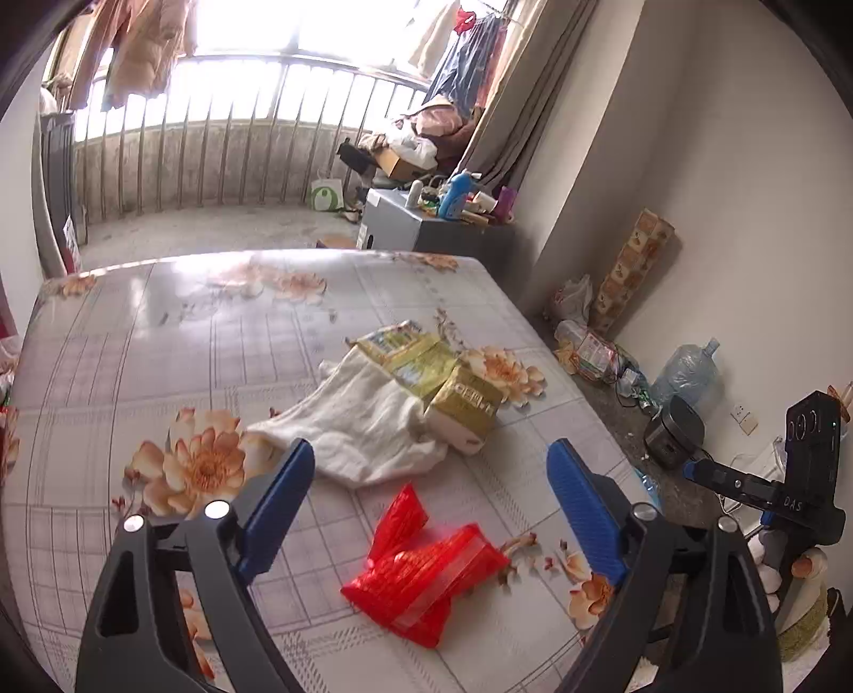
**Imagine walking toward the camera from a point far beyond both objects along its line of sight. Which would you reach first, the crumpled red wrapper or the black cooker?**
the black cooker

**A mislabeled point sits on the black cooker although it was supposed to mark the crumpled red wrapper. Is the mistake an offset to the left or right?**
right

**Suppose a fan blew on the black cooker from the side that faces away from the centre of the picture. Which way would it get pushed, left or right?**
left

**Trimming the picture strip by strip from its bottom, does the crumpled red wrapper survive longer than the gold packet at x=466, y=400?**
no

